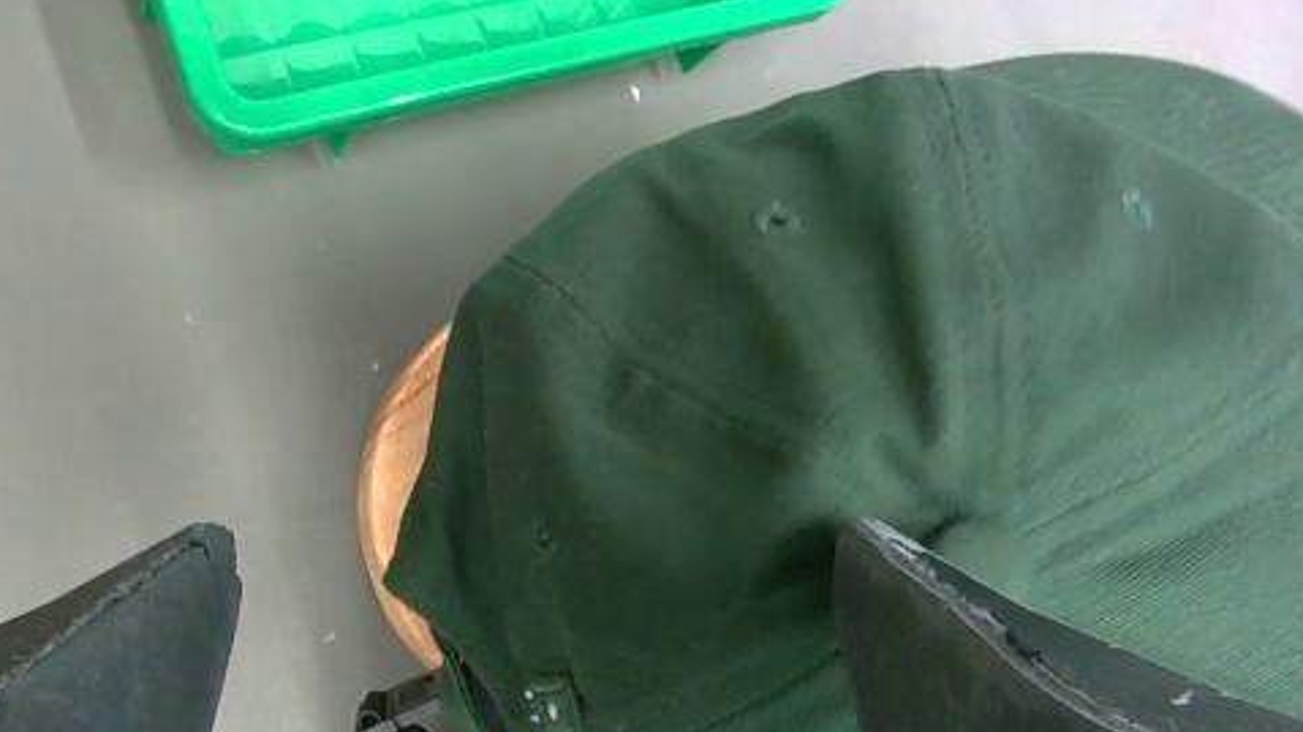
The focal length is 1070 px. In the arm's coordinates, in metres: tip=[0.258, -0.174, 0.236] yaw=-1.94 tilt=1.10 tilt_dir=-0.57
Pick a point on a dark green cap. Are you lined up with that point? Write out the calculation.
Dark green cap: pixel (1032, 311)
Where the gripper would land if lowered straight down: (424, 564)
Gap right in the picture ≈ 0.071 m
Gap up in the picture ≈ 0.035 m
Picture right, in the arm's axes = (cos(yaw), sin(yaw)) = (cos(-1.94), sin(-1.94)) = (-0.361, -0.933)
Picture up, in the arm's axes = (-sin(yaw), cos(yaw)) = (0.933, -0.361)
Move = gap right × picture right + gap up × picture up = 0.071 × (-0.361, -0.933) + 0.035 × (0.933, -0.361) = (0.007, -0.079) m
Goal = tip + move = (0.258, -0.174) + (0.007, -0.079) = (0.265, -0.253) m
Distance to move = √(0.007² + (-0.079)²) = 0.079 m
Lined up (within 0.02 m)? 0.079 ≥ 0.02, so no
